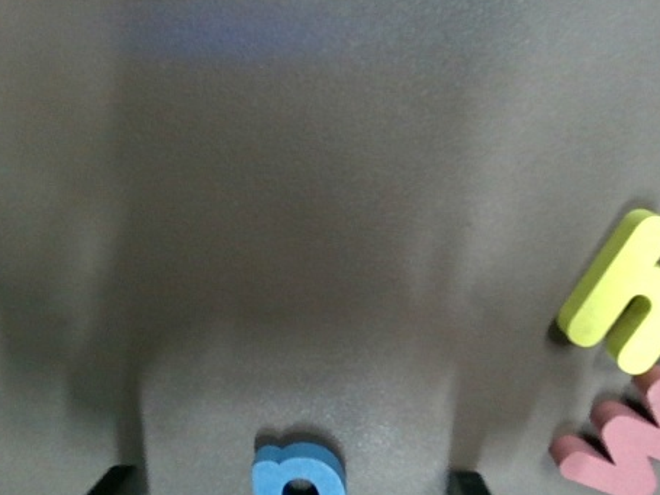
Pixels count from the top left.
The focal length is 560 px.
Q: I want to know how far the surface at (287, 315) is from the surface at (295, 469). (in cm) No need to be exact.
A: As the crow flies, the surface at (287, 315) to the surface at (295, 469) is 4 centimeters.
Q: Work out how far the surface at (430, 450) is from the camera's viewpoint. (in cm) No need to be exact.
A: Looking through the camera, the surface at (430, 450) is about 14 centimeters away.
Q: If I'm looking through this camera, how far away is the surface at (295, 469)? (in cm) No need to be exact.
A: Measured from the camera, the surface at (295, 469) is 14 centimeters away.
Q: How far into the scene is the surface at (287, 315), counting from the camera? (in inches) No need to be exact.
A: The surface at (287, 315) is at a depth of 5 inches.
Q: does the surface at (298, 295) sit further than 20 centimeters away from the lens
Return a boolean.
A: false
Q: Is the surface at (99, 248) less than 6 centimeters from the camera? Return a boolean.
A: false
